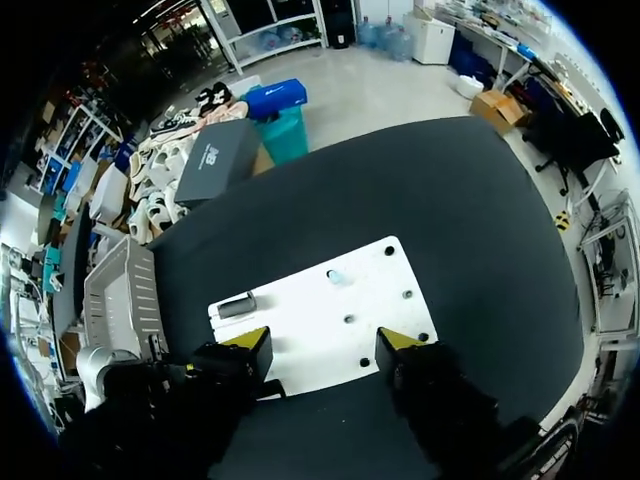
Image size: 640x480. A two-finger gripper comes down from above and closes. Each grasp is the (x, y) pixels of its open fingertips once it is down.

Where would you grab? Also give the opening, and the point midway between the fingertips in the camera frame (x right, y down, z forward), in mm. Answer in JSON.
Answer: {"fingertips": [[240, 292], [247, 321]], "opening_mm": 42, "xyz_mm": [-111, 77, 269]}

